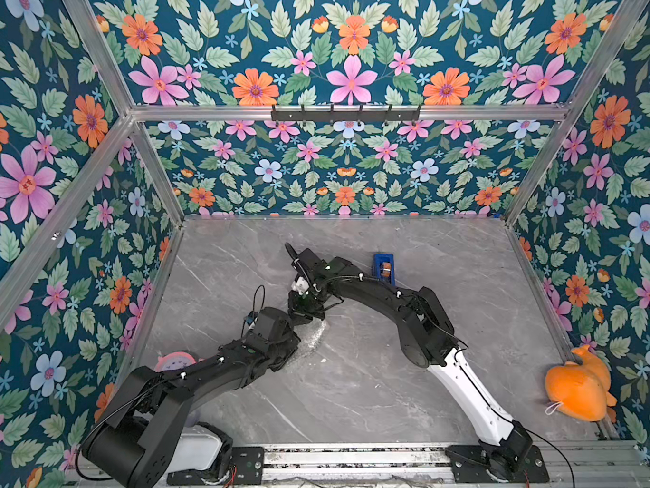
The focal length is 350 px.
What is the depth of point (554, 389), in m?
0.795
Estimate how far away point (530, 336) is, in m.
0.955
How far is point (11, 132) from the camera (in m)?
0.623
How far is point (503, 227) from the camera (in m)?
1.226
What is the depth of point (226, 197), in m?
1.193
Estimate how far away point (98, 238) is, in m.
0.867
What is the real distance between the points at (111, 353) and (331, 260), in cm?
63.1
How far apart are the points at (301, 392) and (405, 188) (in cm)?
72.3
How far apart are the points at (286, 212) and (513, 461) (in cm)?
94.3
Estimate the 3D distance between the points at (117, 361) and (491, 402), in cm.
90.9
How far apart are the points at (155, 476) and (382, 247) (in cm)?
86.1
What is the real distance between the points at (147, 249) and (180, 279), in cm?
14.2
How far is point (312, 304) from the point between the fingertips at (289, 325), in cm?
13.4
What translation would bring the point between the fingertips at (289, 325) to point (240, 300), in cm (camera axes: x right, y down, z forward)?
-15.1, -5.9, 6.4
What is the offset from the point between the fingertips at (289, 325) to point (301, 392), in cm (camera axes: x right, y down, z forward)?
3.9, 14.5, -10.1
